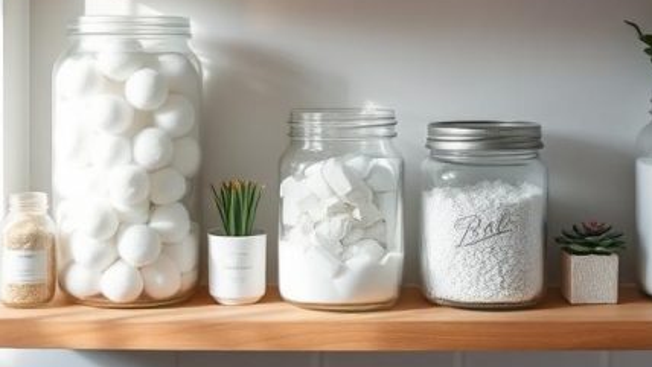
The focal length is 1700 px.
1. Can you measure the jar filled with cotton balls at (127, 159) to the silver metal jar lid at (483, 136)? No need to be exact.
About 0.3 metres apart.
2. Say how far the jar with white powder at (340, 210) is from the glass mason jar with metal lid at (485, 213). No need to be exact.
It's about 0.1 metres.
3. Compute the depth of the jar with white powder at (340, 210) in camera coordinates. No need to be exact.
Roughly 1.2 metres.
